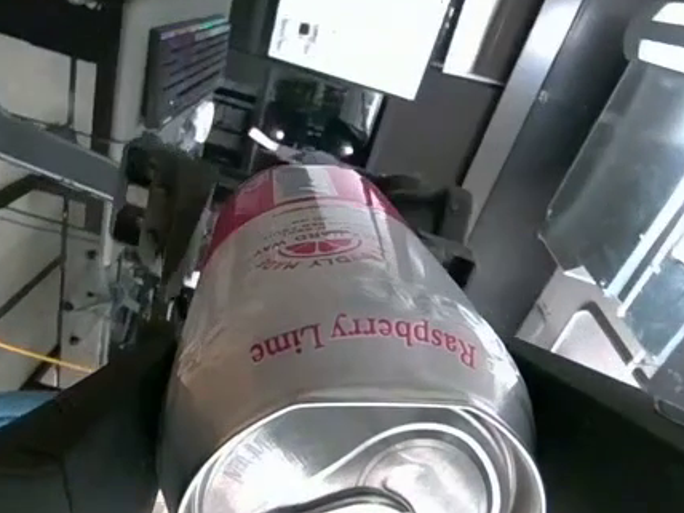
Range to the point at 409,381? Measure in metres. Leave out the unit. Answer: 0.07
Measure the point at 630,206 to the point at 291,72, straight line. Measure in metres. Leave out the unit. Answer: 2.04
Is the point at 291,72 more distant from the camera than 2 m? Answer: yes
